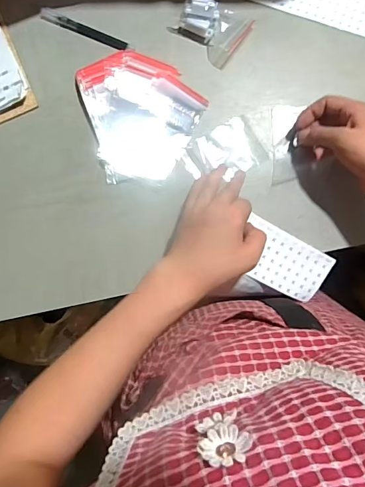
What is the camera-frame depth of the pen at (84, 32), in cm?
51.2
